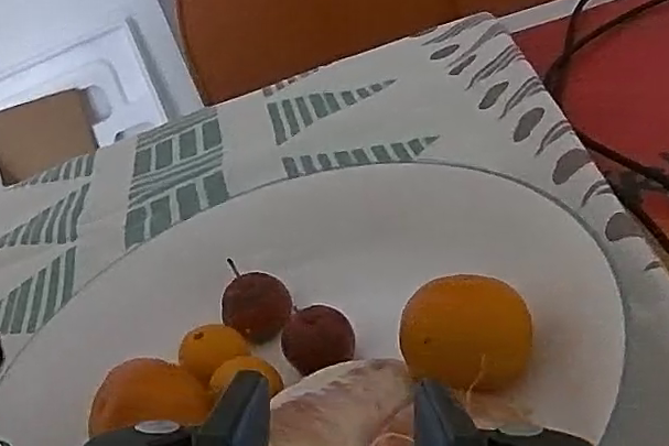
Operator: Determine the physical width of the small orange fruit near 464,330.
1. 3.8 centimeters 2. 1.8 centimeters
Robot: 1
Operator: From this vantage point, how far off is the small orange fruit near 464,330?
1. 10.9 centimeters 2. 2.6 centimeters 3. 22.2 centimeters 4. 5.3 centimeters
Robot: 3
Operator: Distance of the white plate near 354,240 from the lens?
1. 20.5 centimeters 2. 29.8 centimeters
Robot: 2
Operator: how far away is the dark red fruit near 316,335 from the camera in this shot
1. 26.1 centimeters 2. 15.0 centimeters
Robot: 1
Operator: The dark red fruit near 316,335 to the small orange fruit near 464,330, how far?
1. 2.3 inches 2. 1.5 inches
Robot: 1
